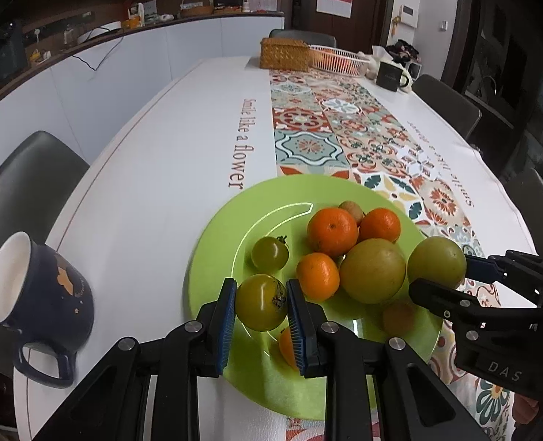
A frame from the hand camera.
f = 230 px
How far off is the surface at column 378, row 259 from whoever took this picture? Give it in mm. 137
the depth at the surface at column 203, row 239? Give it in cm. 17.2
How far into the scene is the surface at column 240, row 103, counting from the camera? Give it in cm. 39.4
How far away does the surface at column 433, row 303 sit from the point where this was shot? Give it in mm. 106
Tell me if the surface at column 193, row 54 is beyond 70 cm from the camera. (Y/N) Y
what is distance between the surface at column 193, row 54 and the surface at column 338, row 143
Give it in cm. 167.2
